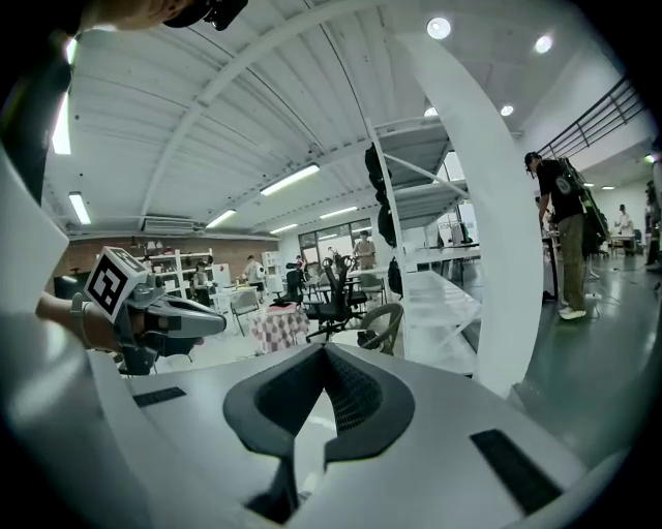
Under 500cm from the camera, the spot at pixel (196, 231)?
yes
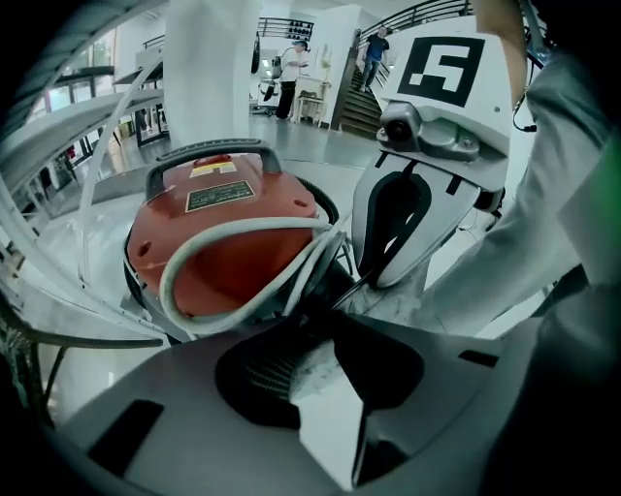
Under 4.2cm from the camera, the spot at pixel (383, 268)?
no
